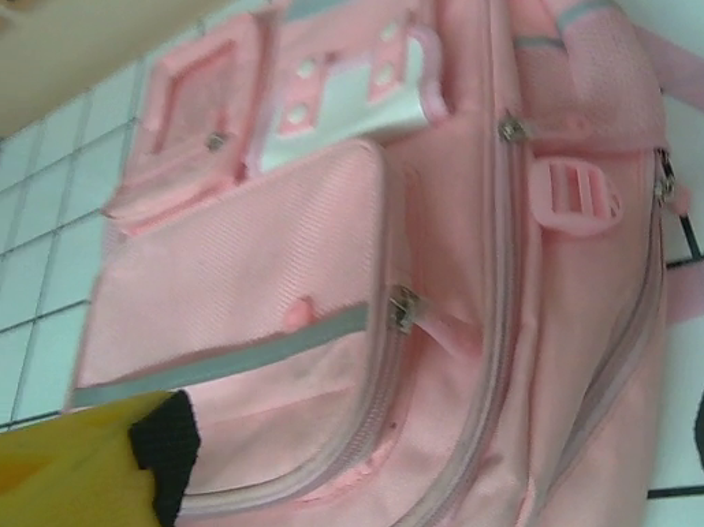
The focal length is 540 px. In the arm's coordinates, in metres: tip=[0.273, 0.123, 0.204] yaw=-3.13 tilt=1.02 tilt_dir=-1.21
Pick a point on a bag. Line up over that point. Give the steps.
Bag: at (339, 283)
Going straight down, the gripper lands at: (632, 454)
Error right in the image ≈ -0.082 m
Error up in the image ≈ 0.061 m
Image right, in the arm's axes = (cos(yaw), sin(yaw)) = (cos(-3.13), sin(-3.13)) = (-1.000, -0.012)
Image up, in the arm's axes = (-sin(yaw), cos(yaw)) = (0.012, -1.000)
Move = error right × image right + error up × image up = -0.082 × (-1.000, -0.012) + 0.061 × (0.012, -1.000) = (0.083, -0.060) m
New position = tip + move = (0.273, 0.123) + (0.083, -0.060) = (0.356, 0.063) m
Distance to move = √(0.083² + (-0.060)²) = 0.102 m
Lined up to begin with (within 0.02 m)? 0.102 ≥ 0.02, so no
